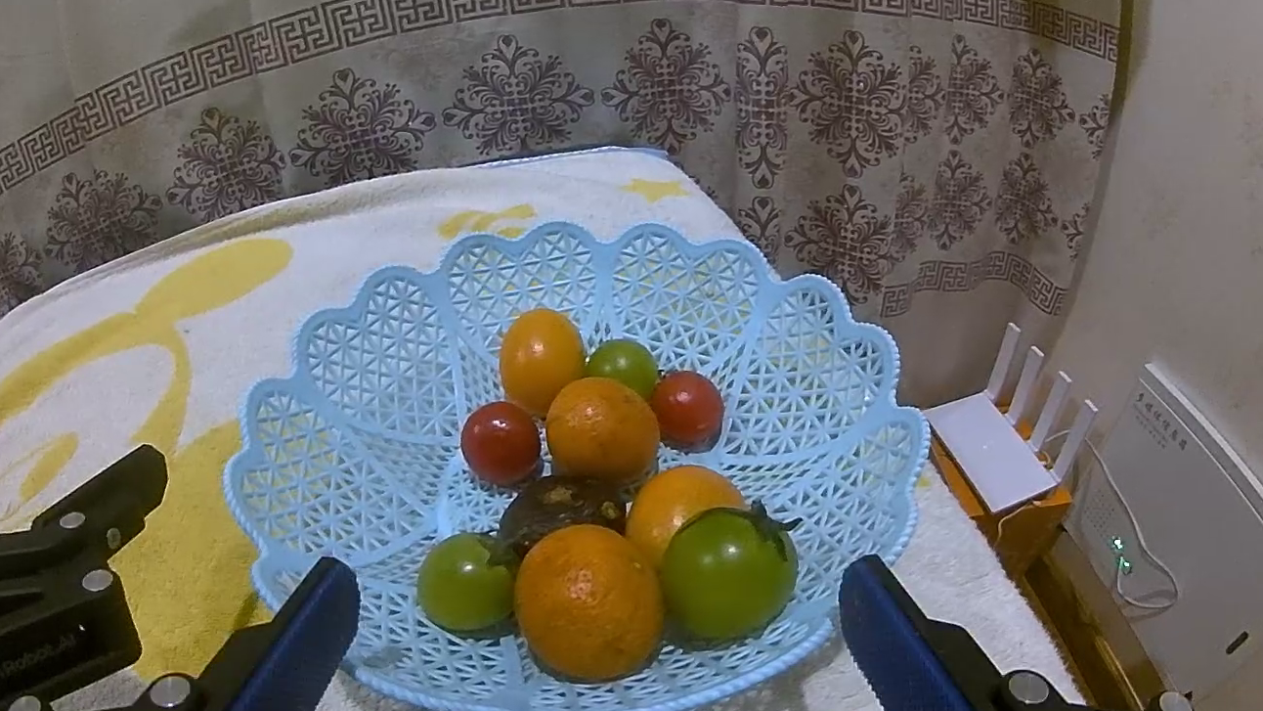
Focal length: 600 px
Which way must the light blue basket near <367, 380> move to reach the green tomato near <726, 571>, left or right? right
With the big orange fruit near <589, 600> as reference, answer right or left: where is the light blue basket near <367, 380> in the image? left
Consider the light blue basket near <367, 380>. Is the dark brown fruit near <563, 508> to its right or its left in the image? right
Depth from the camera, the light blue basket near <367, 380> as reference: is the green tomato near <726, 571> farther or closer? closer
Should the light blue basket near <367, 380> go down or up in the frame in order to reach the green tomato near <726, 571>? down
